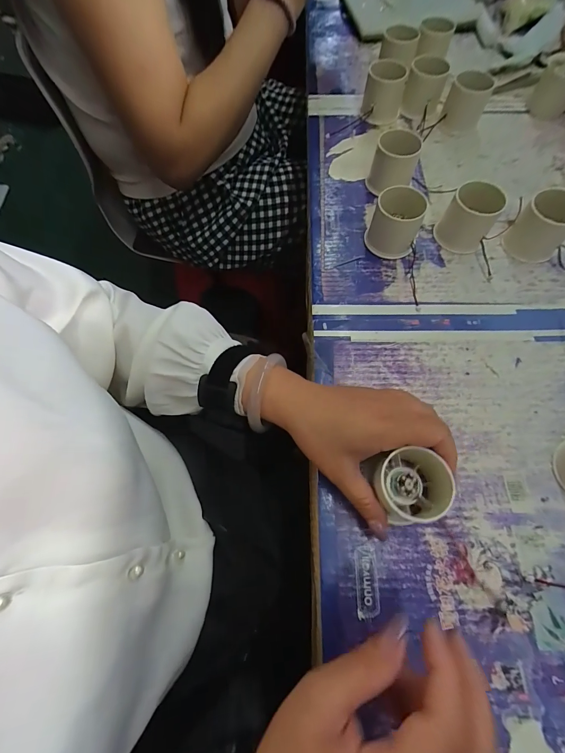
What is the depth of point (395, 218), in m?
0.317
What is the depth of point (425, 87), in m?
0.410
